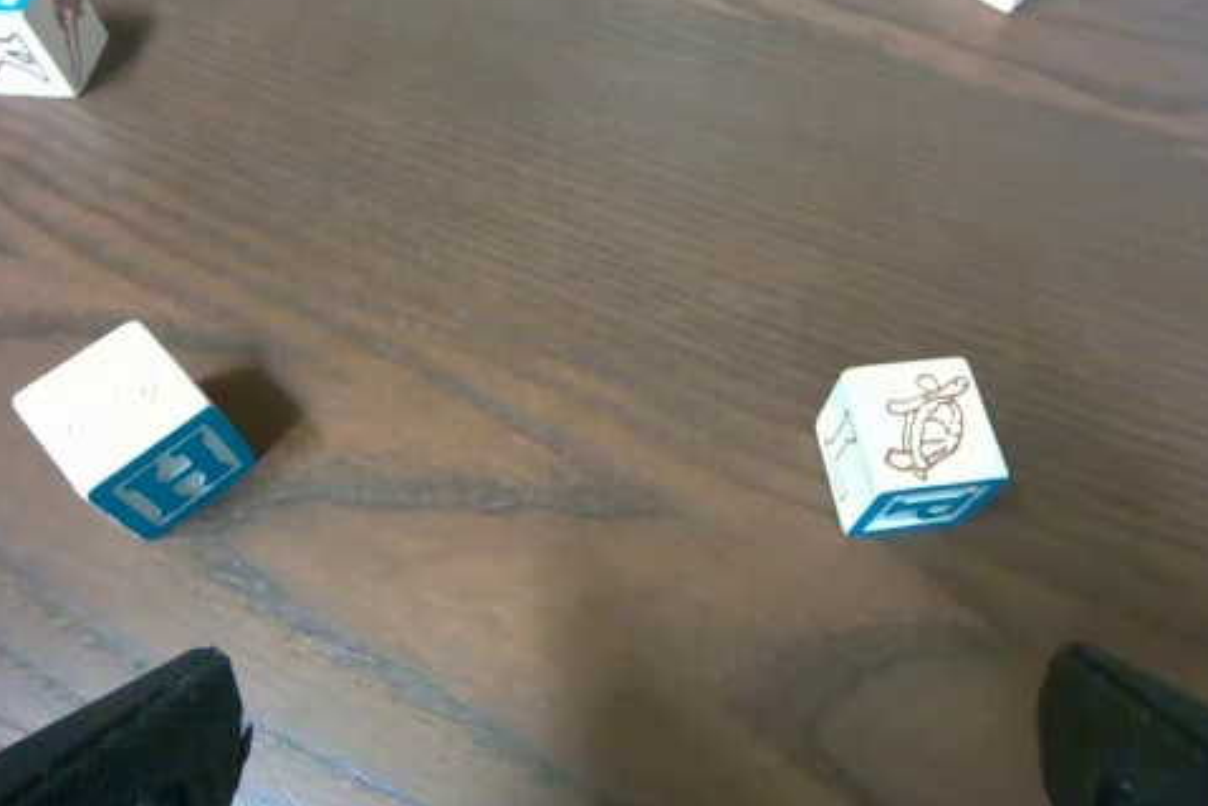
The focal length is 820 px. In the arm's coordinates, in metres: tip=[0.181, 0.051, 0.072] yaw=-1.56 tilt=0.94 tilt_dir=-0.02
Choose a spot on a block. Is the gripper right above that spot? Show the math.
Block: pixel (142, 443)
Where the gripper would land: (610, 781)
Offset right in the image ≈ -0.097 m
Offset up in the image ≈ 0.059 m
Image right, in the arm's axes = (cos(yaw), sin(yaw)) = (cos(-1.56), sin(-1.56)) = (0.011, -1.000)
Image up, in the arm's axes = (-sin(yaw), cos(yaw)) = (1.000, 0.011)
Move = offset right × image right + offset up × image up = -0.097 × (0.011, -1.000) + 0.059 × (1.000, 0.011) = (0.058, 0.098) m
Target = tip + move = (0.181, 0.051) + (0.058, 0.098) = (0.239, 0.149) m
Length of the move = √(0.058² + 0.098²) = 0.114 m
Lined up (within 0.02 m)? 0.114 ≥ 0.02, so no
